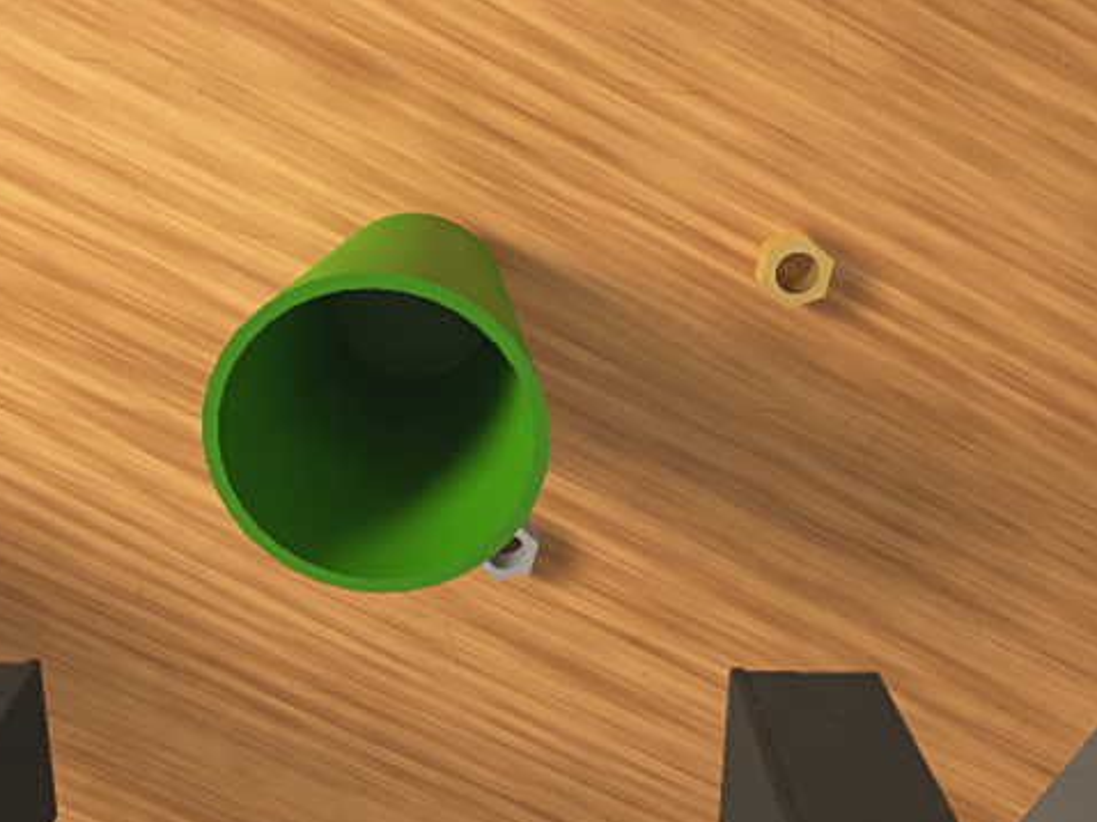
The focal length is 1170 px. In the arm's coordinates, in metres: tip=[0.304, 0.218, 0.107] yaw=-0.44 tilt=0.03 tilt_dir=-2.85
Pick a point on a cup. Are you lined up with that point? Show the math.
Cup: pixel (382, 414)
Where the gripper would land: (466, 252)
Gap right in the image: about -0.020 m
Gap up in the image: about -0.035 m
Image right, in the arm's axes = (cos(yaw), sin(yaw)) = (cos(-0.44), sin(-0.44)) = (0.905, -0.426)
Image up, in the arm's axes = (-sin(yaw), cos(yaw)) = (0.426, 0.905)
Move = gap right * image right + gap up * image up = -0.020 * (0.905, -0.426) + (-0.035) * (0.426, 0.905) = (-0.033, -0.023) m
Goal = tip + move = (0.304, 0.218) + (-0.033, -0.023) = (0.271, 0.195) m
Distance to move = sqrt((-0.033)^2 + (-0.023)^2) = 0.040 m
Lined up (within 0.02 m)? 0.040 >= 0.02, so no
